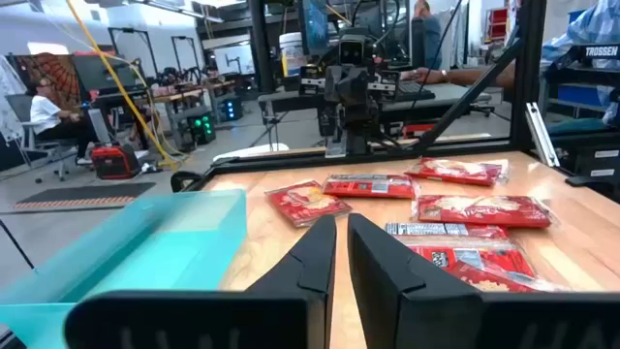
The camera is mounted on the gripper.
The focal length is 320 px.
### Suppose the red packet @ (509, 211) gets flicked horizontally so it leaves the picture as soon as possible. Does it go left or right?
right

### Which side border of the image, left or right, has less space between it and the red packet @ (509, 211)?
right

